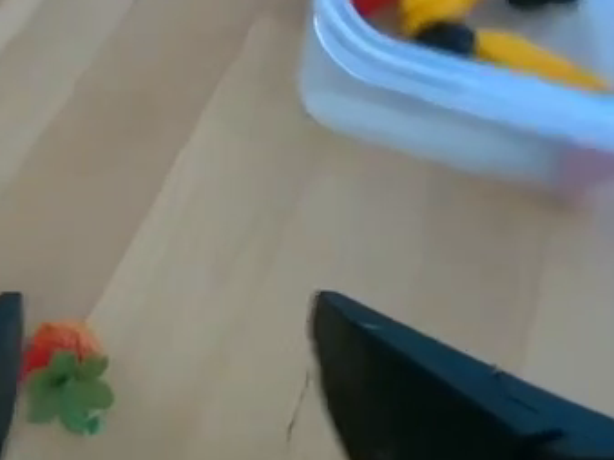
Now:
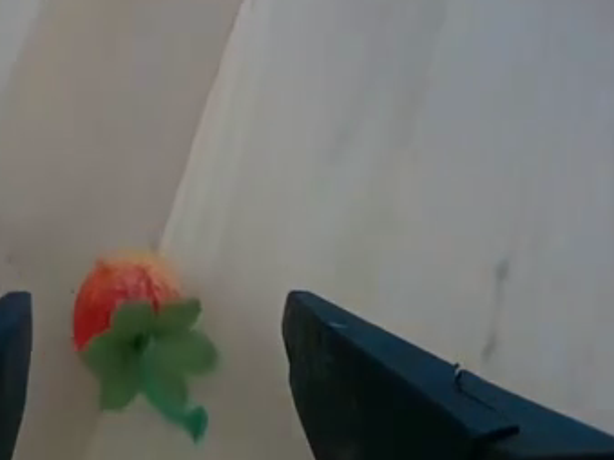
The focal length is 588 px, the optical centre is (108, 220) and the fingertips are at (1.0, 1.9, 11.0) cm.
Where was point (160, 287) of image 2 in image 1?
[84, 345]
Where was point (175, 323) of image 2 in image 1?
[89, 372]
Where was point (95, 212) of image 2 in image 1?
[50, 288]
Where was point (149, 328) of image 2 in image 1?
[72, 372]
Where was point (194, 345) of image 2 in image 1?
[99, 389]
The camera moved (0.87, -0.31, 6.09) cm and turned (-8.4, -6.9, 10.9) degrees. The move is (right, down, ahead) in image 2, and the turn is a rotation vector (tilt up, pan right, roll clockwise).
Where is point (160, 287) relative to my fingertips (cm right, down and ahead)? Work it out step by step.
Same point in image 1: (84, 345)
Lens distortion: small
Without the rotation = (84, 345) rotated by (8.4, 6.9, -10.9) degrees = (170, 253)
Disparity in y = 253 − 287 = -34 px
Pixels from centre = 253 − 220 = 33 px
Depth = (focal length × move down − pixels from centre × move ahead) / disparity = (588 × (-0.31) − 33 × 6.09) / (-34) = (-182.28 − 200.97) / (-34) = -383.25 / (-34) = 11.3 cm
Right of the camera = (x − centre x) × depth / focal length = (160 − 108) × 11.3 / 588 = 1.0 cm
Down from the camera = (y − centre y) × depth / focal length = (287 − 220) × 11.3 / 588 = 1.3 cm
From the fingertips = (right, down, depth) − fingertips = (1.0, 1.3, 11.3) − (1.0, 1.9, 11.0) = (0.0, -0.6, 0.3) cm
Would the fingertips close on that exact spot? maybe
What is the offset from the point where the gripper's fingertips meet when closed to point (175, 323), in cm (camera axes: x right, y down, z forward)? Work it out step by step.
Same point in image 1: (89, 372)
Lens distortion: small
Without the rotation = (89, 372) rotated by (8.4, 6.9, -10.9) degrees = (180, 278)
Disparity in y = 278 − 323 = -45 px
Pixels from centre = 278 − 220 = 58 px
Depth = (focal length × move down − pixels from centre × move ahead) / disparity = (588 × (-0.31) − 58 × 6.09) / (-45) = (-182.28 − 353.22) / (-45) = -535.5 / (-45) = 11.9 cm
Right of the camera = (x − centre x) × depth / focal length = (175 − 108) × 11.9 / 588 = 1.4 cm
Down from the camera = (y − centre y) × depth / focal length = (323 − 220) × 11.9 / 588 = 2.1 cm
From the fingertips = (right, down, depth) − fingertips = (1.4, 2.1, 11.9) − (1.0, 1.9, 11.0) = (0.4, 0.2, 0.9) cm
Would the fingertips close on that exact spot? maybe
